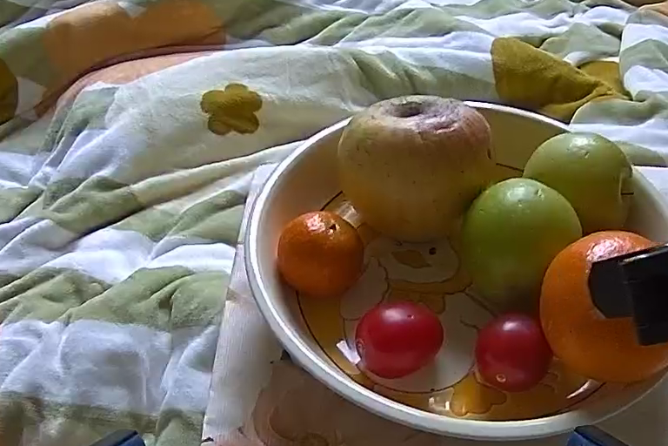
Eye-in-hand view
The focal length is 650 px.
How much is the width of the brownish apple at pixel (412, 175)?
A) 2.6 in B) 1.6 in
A) 2.6 in
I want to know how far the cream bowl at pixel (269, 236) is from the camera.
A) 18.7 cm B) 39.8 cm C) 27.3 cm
C) 27.3 cm
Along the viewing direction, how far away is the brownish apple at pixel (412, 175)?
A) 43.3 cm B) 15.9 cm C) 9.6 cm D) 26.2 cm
D) 26.2 cm
